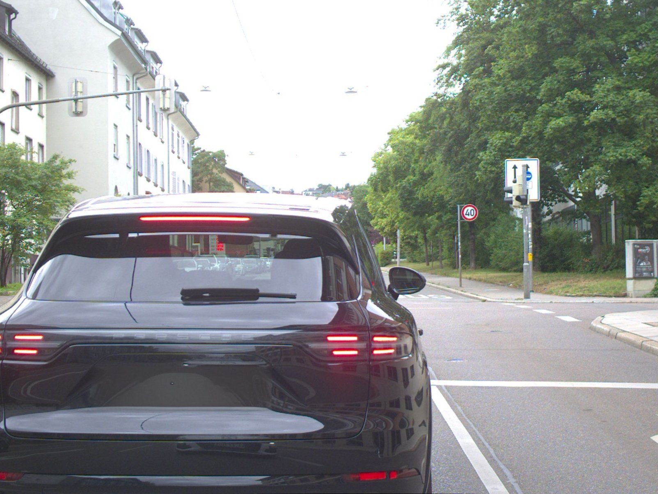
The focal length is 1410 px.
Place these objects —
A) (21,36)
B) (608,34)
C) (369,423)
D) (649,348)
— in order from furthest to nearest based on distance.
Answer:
(21,36), (608,34), (649,348), (369,423)

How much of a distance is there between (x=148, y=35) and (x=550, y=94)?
41206mm

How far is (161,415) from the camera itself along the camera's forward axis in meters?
5.31

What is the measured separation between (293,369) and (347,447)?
402mm

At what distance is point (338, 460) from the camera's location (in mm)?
5336

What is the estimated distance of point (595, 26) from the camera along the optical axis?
45668 millimetres

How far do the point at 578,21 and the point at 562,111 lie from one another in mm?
2873

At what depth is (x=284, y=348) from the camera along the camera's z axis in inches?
209

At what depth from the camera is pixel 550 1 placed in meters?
49.1

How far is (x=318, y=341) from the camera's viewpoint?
5.32 metres

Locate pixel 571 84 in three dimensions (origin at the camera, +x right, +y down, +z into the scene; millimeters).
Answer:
(7225, -4812, 41956)

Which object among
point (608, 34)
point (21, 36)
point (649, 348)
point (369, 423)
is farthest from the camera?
point (21, 36)

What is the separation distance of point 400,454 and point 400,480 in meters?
0.10

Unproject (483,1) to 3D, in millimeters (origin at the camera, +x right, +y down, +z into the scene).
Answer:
(5085, -8031, 46346)

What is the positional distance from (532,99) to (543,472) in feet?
119

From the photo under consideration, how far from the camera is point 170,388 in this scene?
5338 millimetres

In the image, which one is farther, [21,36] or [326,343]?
[21,36]

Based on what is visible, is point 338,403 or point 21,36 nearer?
point 338,403

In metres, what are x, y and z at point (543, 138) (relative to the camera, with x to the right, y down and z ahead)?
(6.48, -3.25, 42.45)

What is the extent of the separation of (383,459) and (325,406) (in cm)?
30

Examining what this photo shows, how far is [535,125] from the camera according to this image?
1669 inches

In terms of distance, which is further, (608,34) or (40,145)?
(40,145)

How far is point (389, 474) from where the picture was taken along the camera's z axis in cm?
537
